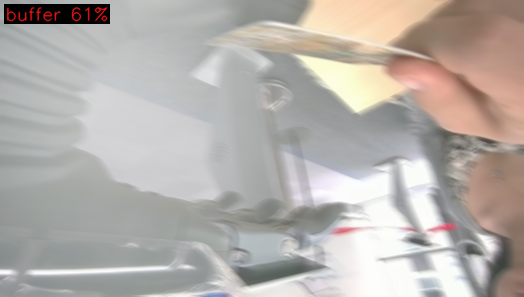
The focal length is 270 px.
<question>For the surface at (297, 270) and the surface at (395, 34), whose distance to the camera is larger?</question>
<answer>The surface at (297, 270)</answer>
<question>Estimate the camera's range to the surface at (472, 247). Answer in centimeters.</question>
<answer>142.6 centimetres</answer>
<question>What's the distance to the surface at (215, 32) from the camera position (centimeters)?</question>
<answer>124.1 centimetres</answer>
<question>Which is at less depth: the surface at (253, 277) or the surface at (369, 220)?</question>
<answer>The surface at (253, 277)</answer>
